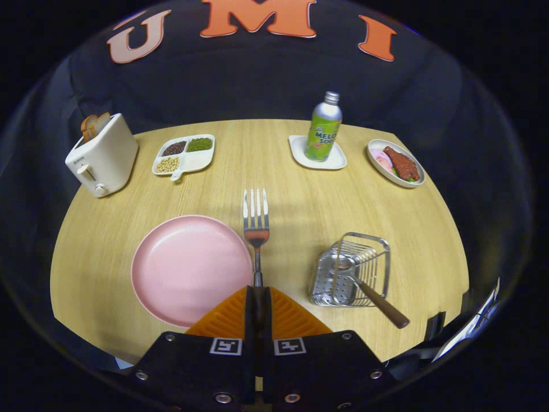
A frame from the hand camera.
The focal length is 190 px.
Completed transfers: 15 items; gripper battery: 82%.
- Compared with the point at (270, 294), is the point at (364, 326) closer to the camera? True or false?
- False
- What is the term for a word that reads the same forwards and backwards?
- A palindrome
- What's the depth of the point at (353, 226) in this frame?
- 33.6 centimeters
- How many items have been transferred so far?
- 15 items
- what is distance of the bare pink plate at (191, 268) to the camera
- 26.3 centimeters
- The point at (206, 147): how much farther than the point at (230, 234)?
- 14.7 centimeters
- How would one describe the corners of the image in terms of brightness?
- Very dark, nearly black.
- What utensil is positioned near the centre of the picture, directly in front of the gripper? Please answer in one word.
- Fork
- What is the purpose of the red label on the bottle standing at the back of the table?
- The bottle's label is green, not red.
